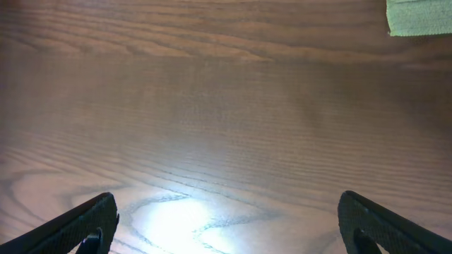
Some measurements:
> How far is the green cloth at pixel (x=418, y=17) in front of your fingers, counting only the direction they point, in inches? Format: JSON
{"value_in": 8.0}
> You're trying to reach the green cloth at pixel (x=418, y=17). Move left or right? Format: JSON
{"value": "right"}
